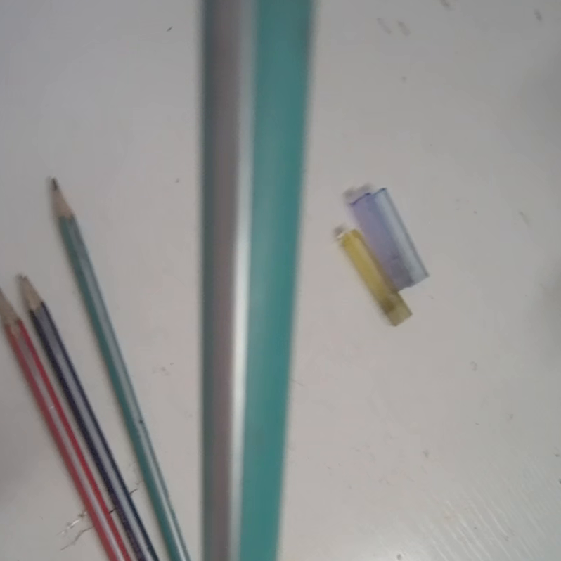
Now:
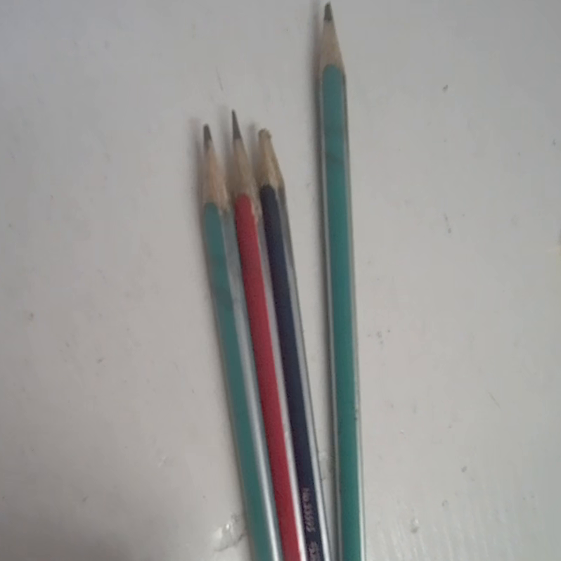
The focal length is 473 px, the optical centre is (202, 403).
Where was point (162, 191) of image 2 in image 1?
out of view
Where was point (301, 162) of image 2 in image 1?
[65, 279]
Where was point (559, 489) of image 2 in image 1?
[396, 433]
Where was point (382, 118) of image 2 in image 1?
[123, 225]
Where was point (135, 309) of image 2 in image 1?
out of view
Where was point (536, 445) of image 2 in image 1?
[354, 404]
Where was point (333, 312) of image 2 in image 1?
[112, 367]
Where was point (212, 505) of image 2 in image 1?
[47, 521]
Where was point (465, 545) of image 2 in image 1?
[295, 501]
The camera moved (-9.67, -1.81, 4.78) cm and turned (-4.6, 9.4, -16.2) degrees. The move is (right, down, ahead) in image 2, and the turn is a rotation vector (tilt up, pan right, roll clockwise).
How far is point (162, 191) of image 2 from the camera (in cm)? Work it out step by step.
In image 1: out of view, so can't triangulate
Depth by eye ≈ 11.1 cm
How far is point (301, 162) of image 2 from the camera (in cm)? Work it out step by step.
In image 1: (65, 279)
Lens distortion: small, but non-square pixels can throw off triangulation
Depth by eye ≈ 13.0 cm
